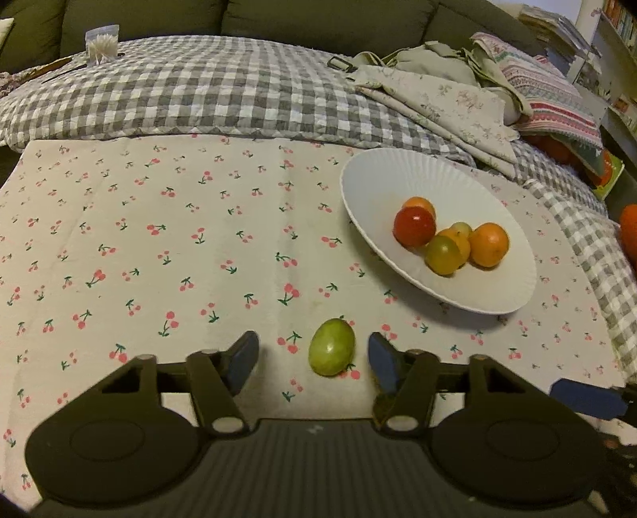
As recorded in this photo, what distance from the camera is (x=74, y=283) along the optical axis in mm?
174

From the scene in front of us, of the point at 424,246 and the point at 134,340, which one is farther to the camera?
the point at 424,246

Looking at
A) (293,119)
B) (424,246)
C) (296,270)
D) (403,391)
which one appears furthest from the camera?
(293,119)

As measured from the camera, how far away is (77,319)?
0.522ft

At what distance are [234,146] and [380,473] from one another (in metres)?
0.337

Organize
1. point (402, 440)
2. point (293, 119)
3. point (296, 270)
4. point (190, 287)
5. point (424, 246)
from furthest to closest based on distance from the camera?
point (293, 119)
point (424, 246)
point (296, 270)
point (190, 287)
point (402, 440)

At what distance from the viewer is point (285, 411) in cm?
15.7

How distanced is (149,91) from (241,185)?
20.8 cm

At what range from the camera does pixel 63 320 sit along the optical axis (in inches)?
6.06

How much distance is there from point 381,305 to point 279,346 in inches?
3.31

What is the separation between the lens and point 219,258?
0.217 metres

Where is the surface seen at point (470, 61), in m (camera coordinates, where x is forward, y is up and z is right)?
(0.537, 0.519, 0.392)

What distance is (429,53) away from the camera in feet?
1.858

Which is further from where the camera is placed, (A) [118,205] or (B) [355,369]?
(A) [118,205]

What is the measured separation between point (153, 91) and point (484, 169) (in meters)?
0.506

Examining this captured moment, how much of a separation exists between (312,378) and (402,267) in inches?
4.17

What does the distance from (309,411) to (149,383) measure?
11.2 cm

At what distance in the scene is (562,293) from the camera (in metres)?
0.269

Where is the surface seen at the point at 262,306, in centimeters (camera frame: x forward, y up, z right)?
(19.9, -2.6, -3.6)

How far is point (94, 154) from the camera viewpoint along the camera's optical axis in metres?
0.270

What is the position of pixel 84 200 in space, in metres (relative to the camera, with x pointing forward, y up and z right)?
(0.225, 0.067, -0.231)

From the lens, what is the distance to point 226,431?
0.058m
